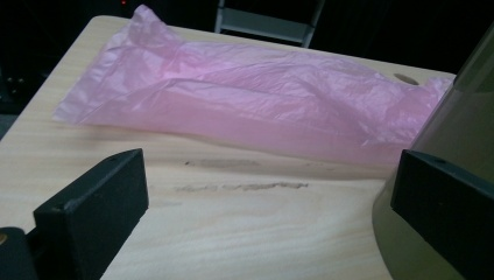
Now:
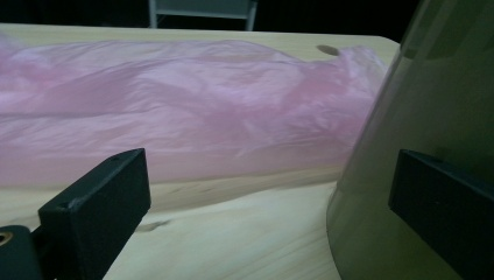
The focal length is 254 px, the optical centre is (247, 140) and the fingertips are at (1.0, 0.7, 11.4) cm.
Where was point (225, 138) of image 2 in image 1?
[353, 130]
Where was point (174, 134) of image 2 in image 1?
[322, 118]
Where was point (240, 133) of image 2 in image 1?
[360, 129]
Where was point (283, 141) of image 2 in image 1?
[394, 143]
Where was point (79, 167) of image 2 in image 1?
[257, 129]
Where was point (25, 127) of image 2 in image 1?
[230, 93]
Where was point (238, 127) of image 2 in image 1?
[357, 125]
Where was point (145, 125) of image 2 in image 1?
[304, 107]
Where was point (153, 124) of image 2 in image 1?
[307, 108]
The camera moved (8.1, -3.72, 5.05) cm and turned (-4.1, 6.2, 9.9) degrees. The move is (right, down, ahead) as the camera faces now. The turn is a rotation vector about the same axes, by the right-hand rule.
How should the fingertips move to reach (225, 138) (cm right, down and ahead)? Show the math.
In image 1: (353, 130)
Lens distortion: small
Corrected for the turn = (353, 130) rotated by (4.1, -6.2, -9.9) degrees = (318, 97)
Parallax in x = 318 - 225 = 93 px
Pixels from centre = 318 - 247 = 71 px
Depth = (focal length * move right - pixels from centre * move ahead) / parallax = (254 * 8.1 - 71 * 5.05) / 93 = (2057.4 - 358.55) / 93 = 1698.85 / 93 = 18.3 cm
Right of the camera = (x - centre x) * depth / focal length = (225 - 247) * 18.3 / 254 = -1.6 cm
Down from the camera = (y - centre y) * depth / focal length = (138 - 140) * 18.3 / 254 = -0.1 cm
Offset = (right, down, depth) - fingertips = (-1.6, -0.1, 18.3) - (1.0, 0.7, 11.4) = (-2.6, -0.8, 6.9) cm
Would closing now pinch that exact spot? no
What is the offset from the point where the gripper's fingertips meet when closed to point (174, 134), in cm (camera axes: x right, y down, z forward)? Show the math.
In image 1: (322, 118)
Lens distortion: small
Corrected for the turn = (322, 118) rotated by (4.1, -6.2, -9.9) degrees = (287, 90)
Parallax in x = 287 - 174 = 113 px
Pixels from centre = 287 - 247 = 40 px
Depth = (focal length * move right - pixels from centre * move ahead) / parallax = (254 * 8.1 - 40 * 5.05) / 113 = (2057.4 - 202) / 113 = 1855.4 / 113 = 16.4 cm
Right of the camera = (x - centre x) * depth / focal length = (174 - 247) * 16.4 / 254 = -4.7 cm
Down from the camera = (y - centre y) * depth / focal length = (134 - 140) * 16.4 / 254 = -0.4 cm
Offset = (right, down, depth) - fingertips = (-4.7, -0.4, 16.4) - (1.0, 0.7, 11.4) = (-5.7, -1.1, 5.0) cm
Would closing now pinch that exact spot? no
